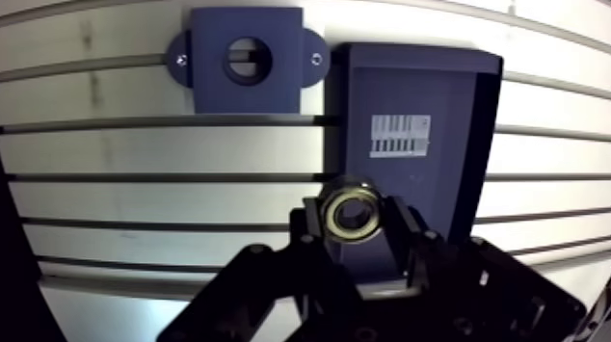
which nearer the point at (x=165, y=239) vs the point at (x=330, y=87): the point at (x=330, y=87)
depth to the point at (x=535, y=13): 26.0 cm
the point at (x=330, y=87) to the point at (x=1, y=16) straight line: 29.1 cm
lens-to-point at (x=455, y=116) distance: 29.1 cm
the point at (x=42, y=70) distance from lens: 24.6 cm
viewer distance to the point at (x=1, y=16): 21.5 cm
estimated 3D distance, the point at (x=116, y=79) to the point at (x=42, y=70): 7.5 cm
